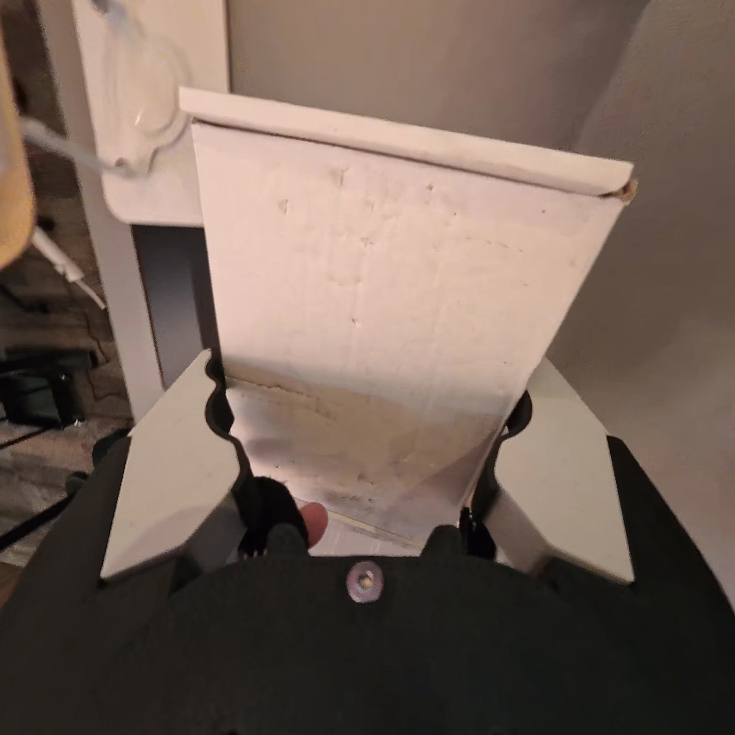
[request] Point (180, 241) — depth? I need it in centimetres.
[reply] Roughly 35.2 cm from the viewpoint.
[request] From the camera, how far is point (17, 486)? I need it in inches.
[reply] Roughly 75.9 in.
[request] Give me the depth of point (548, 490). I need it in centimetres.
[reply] Point (548, 490) sits about 6.7 cm away.
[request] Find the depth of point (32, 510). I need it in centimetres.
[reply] 196.2 cm, roughly.
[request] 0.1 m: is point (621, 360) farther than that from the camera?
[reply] Yes
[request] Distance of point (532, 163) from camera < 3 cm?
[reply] No
